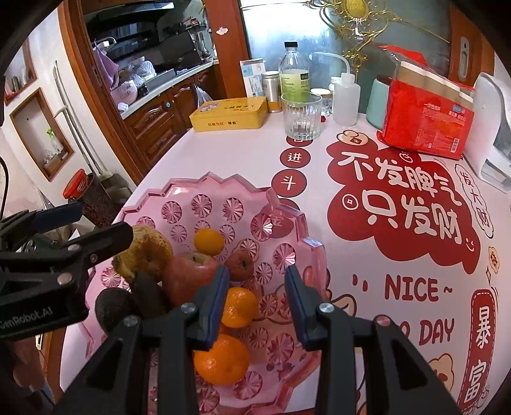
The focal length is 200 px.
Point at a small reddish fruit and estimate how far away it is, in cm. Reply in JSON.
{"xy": [240, 266], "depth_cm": 18.9}
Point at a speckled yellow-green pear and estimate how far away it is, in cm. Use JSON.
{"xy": [144, 252], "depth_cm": 17.1}
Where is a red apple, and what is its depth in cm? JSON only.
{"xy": [188, 278], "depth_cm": 16.3}
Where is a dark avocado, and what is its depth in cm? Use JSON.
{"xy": [112, 306], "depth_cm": 13.5}
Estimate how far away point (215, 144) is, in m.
0.40
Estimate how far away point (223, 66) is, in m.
0.44
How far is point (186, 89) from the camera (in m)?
1.30
